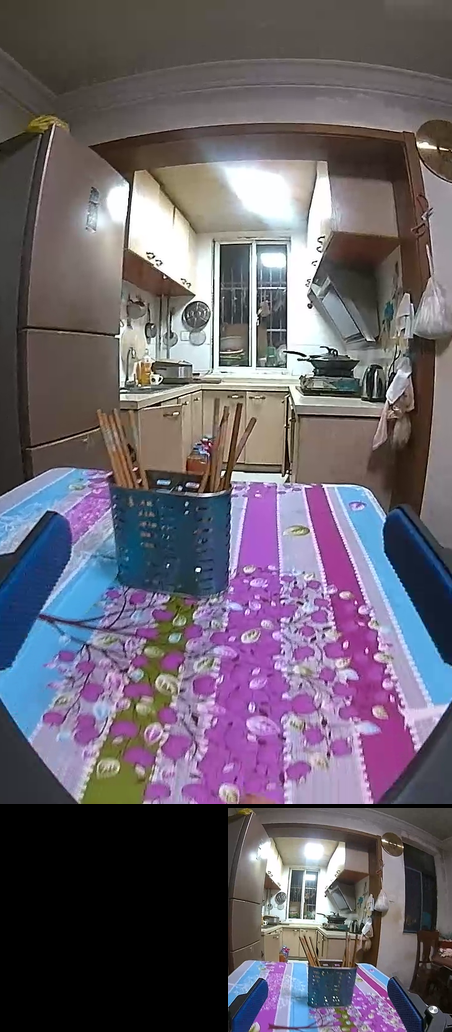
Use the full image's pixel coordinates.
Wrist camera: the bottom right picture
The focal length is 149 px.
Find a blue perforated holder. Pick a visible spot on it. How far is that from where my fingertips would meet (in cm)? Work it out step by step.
Where the fingertips would meet: pixel (326, 973), depth ~ 13.1 cm
Blue perforated holder: pixel (331, 985), depth ~ 41.8 cm
Forward = object depth - fingertip depth = 41.8 - 13.1 = 28.7 cm
Right of the fingertips ~ 1.4 cm
Down from the fingertips ~ 11.4 cm
Straight-line distance = sqrt(forward**2 + right**2 + down**2) = sqrt(28.7**2 + 1.4**2 + 11.4**2) = 30.9 cm
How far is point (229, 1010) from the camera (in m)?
0.065
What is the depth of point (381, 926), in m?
1.662
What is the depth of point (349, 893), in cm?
248.2
